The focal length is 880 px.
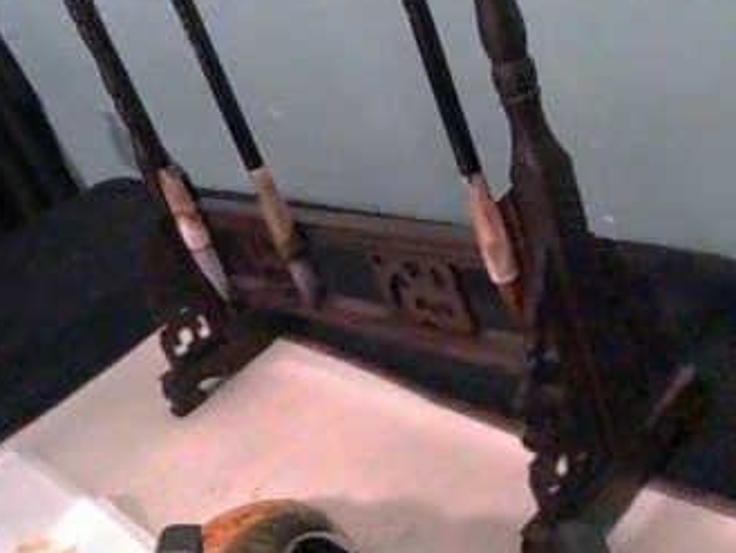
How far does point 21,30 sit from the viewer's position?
0.983 m

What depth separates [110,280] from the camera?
2.365 ft

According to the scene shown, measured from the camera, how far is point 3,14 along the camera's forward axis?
99.5cm

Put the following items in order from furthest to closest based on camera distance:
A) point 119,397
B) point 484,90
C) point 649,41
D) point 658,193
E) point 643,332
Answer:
point 119,397, point 484,90, point 658,193, point 649,41, point 643,332

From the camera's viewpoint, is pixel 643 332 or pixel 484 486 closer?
pixel 643 332

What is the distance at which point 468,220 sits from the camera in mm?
572

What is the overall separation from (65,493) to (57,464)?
4.0cm

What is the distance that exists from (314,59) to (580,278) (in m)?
0.365

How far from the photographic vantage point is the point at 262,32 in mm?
623

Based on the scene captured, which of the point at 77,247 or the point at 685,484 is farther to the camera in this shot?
the point at 77,247

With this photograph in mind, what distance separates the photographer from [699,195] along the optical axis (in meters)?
0.426

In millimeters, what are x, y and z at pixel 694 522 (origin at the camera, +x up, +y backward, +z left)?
(-83, -300, -110)

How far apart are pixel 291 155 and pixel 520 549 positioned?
1.428ft

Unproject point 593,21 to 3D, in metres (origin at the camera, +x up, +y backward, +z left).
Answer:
(0.119, -0.414, -0.105)

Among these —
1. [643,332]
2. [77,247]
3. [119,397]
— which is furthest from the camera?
[77,247]

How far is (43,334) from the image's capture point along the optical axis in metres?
0.675

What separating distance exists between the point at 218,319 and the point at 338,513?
16.0 cm

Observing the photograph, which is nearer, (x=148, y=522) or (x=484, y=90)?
(x=148, y=522)

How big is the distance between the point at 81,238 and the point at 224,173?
0.548 feet

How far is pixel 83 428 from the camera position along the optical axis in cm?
52.1

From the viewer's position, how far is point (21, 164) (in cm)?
109.4

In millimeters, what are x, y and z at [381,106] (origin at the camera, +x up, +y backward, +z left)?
(110, -572, -8)

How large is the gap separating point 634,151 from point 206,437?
0.262 metres
